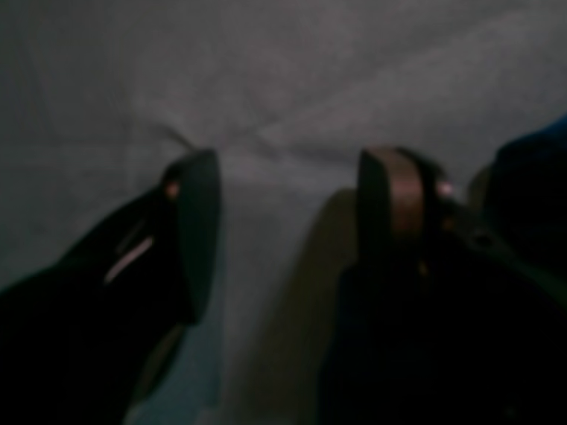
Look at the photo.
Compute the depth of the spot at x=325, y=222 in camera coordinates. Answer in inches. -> About 4.6in from the camera.
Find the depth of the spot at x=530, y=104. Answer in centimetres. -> Approximately 11.5cm.
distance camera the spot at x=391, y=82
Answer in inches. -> Roughly 5.0in.
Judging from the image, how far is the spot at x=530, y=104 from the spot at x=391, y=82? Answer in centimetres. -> The distance is about 4.1cm.
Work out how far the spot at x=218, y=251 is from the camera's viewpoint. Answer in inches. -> It's about 4.7in away.
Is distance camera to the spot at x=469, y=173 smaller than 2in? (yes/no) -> No
